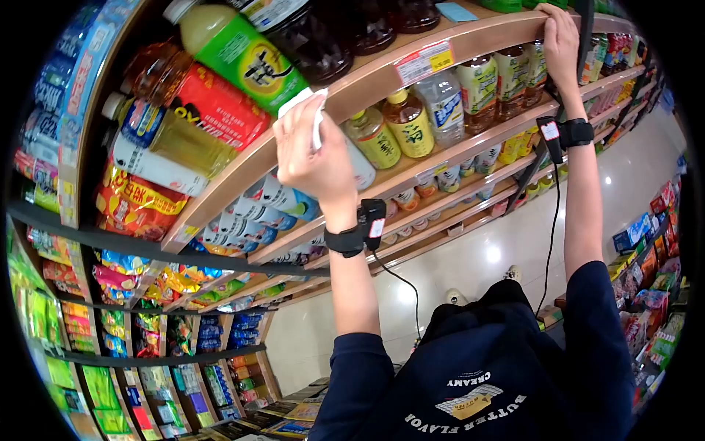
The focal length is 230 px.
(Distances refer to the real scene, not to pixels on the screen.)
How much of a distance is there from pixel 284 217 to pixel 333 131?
30.2 centimetres

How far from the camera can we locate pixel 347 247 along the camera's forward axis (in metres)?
0.264

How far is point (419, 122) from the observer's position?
316mm

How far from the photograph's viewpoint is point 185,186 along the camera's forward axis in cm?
26.7

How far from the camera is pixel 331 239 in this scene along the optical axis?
0.268m

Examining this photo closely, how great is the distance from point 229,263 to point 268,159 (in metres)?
0.491

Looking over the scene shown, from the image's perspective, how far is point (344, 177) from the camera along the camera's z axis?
233 mm

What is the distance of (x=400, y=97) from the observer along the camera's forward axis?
278 millimetres

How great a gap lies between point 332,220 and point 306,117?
0.118m

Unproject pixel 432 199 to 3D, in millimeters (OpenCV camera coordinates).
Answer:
(241, -77, 636)

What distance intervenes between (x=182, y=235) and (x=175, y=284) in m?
0.417

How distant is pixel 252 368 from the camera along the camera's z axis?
1.397m

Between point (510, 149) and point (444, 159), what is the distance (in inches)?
11.06

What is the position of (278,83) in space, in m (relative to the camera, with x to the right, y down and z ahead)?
(-0.077, -0.150, 0.196)

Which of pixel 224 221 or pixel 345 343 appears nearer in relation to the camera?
pixel 345 343

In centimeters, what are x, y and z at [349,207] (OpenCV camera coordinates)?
(-0.2, -2.0, 25.3)

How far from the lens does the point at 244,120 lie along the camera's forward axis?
222 millimetres

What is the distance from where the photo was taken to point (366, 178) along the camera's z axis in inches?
16.82

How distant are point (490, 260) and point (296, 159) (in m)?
2.185
